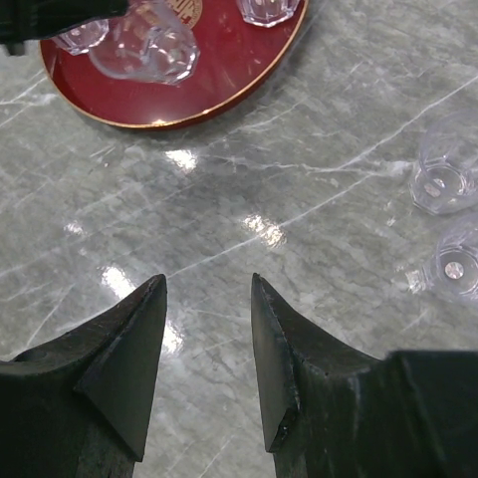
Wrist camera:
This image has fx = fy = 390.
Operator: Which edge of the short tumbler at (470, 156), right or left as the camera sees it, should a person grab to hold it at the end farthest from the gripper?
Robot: right
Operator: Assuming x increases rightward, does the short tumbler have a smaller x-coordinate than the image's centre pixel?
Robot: no
